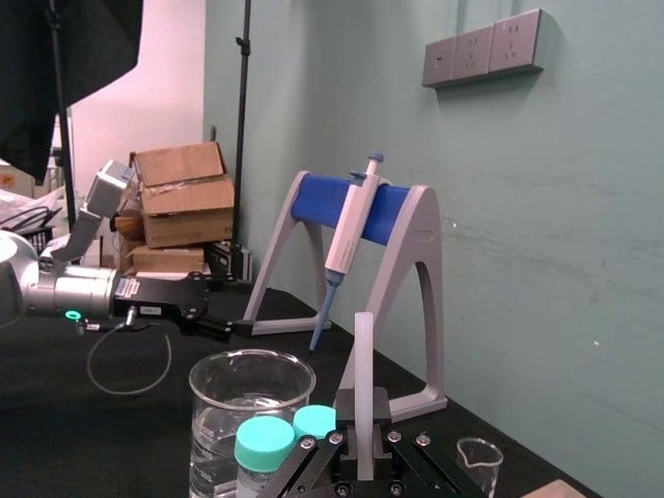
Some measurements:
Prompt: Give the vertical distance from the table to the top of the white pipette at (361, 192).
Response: 27.2cm

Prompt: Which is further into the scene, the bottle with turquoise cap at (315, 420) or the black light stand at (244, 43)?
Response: the black light stand

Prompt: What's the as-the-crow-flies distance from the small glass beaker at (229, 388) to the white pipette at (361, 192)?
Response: 25.2cm

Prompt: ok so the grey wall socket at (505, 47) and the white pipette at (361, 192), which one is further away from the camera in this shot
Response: the grey wall socket

